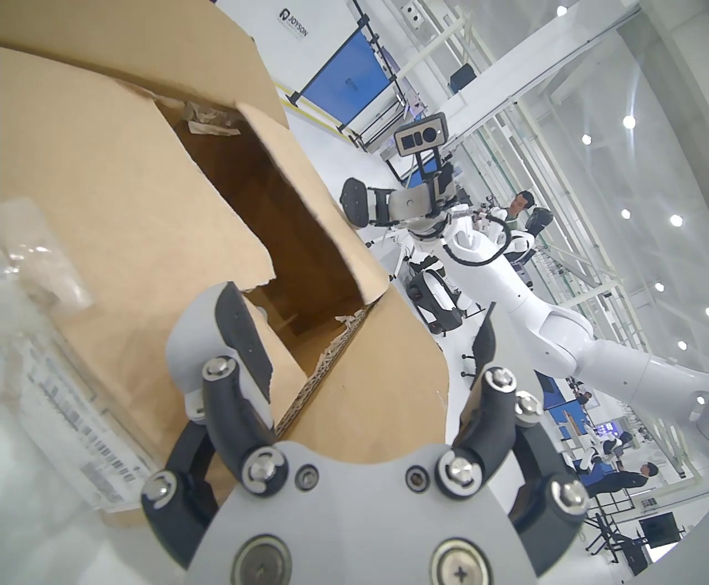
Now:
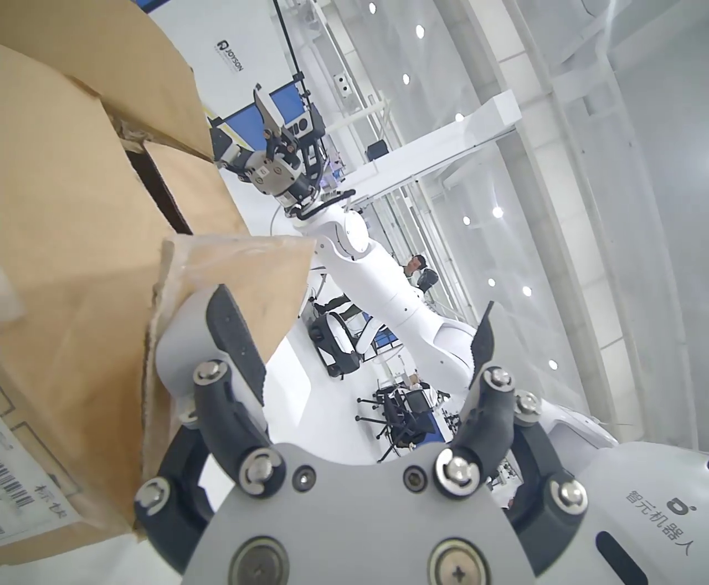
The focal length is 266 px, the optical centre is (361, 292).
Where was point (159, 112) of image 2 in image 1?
[226, 89]
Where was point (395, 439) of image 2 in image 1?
hidden
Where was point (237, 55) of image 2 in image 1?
[300, 20]
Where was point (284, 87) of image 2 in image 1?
[350, 39]
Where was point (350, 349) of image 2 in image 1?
[451, 306]
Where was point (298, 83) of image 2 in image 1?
[364, 28]
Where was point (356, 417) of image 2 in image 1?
[462, 374]
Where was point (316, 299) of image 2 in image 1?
[410, 258]
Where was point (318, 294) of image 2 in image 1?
[412, 253]
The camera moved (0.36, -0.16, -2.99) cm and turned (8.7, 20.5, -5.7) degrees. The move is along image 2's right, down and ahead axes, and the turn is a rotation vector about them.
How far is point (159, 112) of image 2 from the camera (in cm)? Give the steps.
Same point in image 1: (226, 89)
Lens distortion: too large to triangulate
Depth ≈ 23.8 cm
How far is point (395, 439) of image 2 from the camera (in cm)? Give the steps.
Same point in image 1: hidden, so can't triangulate
Depth ≈ 330.7 cm
